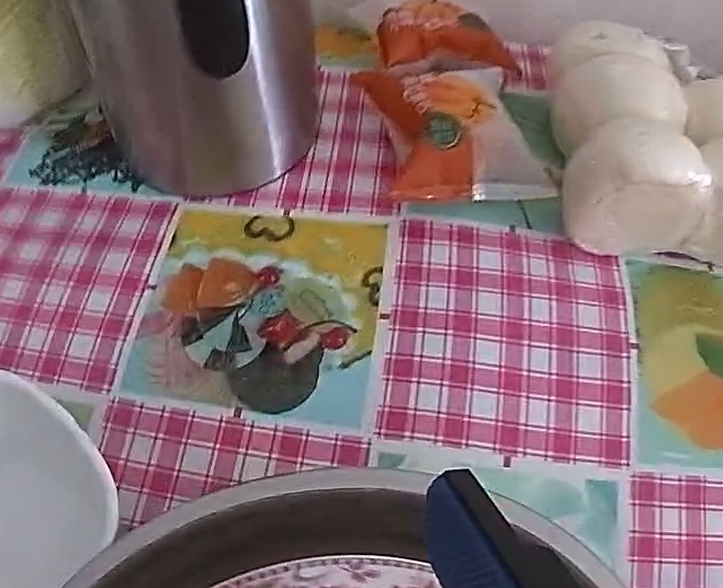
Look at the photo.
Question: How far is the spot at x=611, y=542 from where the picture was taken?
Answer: about 10.7 inches

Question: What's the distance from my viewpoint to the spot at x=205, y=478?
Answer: about 11.0 inches

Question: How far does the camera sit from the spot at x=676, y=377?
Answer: about 12.3 inches

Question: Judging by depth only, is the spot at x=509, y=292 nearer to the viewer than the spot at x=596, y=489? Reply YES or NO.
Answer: NO

